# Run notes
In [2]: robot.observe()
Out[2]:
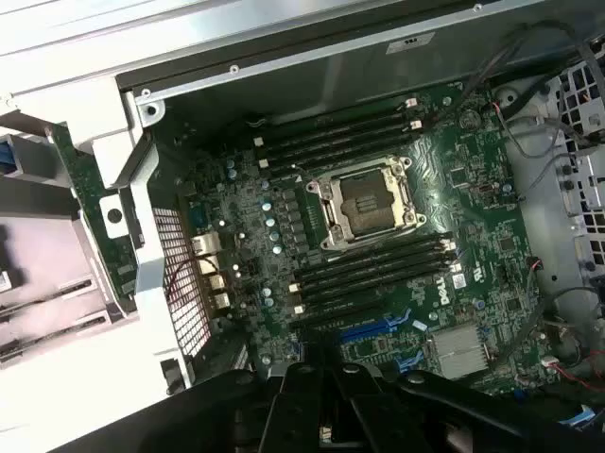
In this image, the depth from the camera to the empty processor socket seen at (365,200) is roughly 0.351 m.
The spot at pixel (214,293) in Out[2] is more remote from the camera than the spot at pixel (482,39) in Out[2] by 0.068 m.
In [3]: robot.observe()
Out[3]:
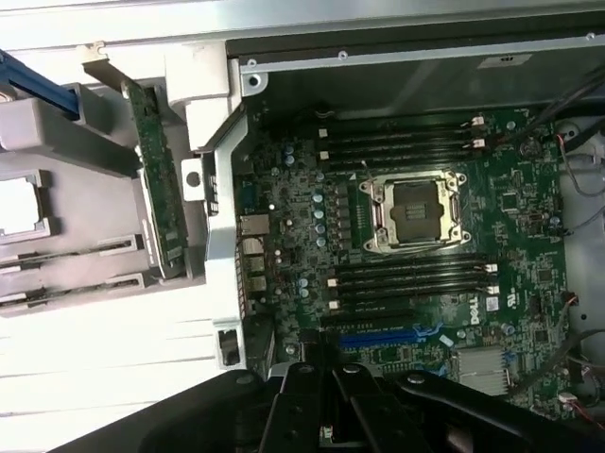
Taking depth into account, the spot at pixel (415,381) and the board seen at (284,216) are 0.262 m apart.
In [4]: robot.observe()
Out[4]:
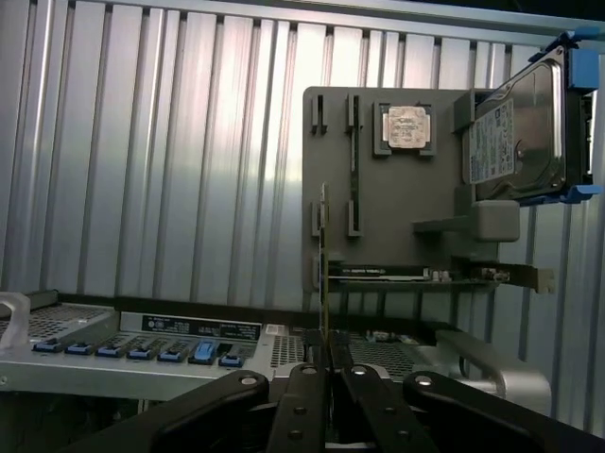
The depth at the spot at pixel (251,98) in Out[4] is 0.400 m.
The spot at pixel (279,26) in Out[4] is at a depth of 0.403 m.
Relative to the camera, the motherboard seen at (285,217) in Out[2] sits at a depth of 0.351 m.
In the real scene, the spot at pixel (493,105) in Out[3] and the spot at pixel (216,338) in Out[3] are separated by 0.323 m, point to point.
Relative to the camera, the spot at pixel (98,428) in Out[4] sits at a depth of 0.351 m.
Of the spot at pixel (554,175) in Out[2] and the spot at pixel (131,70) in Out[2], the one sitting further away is the spot at pixel (554,175) in Out[2].
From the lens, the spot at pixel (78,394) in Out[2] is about 0.373 m away.
